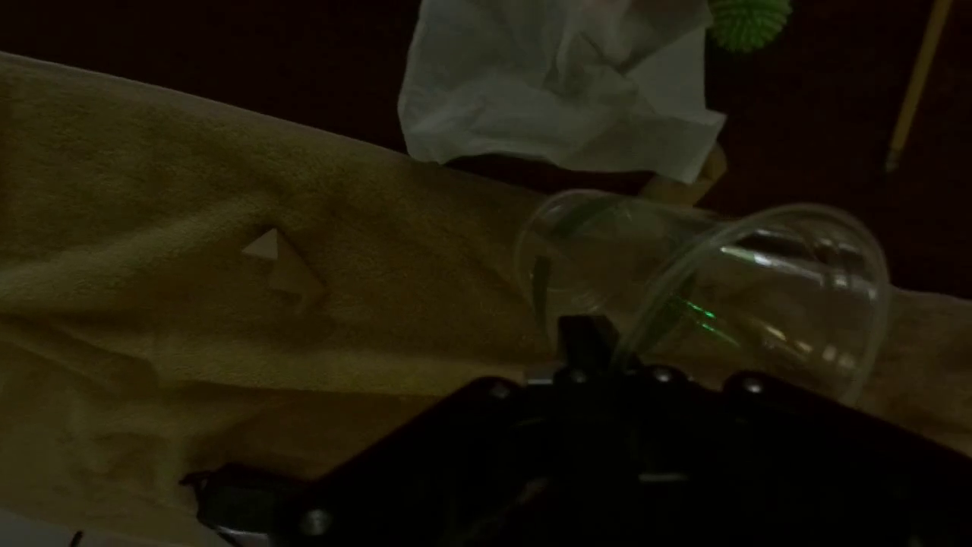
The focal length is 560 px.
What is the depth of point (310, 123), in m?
0.349
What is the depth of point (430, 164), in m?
0.353
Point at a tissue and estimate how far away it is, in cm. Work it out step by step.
Location: (563, 99)
Endpoints: (400, 91), (704, 91)
Size in the image = 704 − 400 = 304 px
True size ≈ 16.5 cm
Distance from the camera = focal length × true size ÷ size in the image = 560 × 16.5 ÷ 304 = 30.4 cm
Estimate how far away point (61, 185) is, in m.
0.385
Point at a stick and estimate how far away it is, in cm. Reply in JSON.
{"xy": [919, 84], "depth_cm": 30.6}
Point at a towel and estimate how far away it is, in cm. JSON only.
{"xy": [190, 318], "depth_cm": 44.3}
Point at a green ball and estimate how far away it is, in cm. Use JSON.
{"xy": [747, 22], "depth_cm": 27.0}
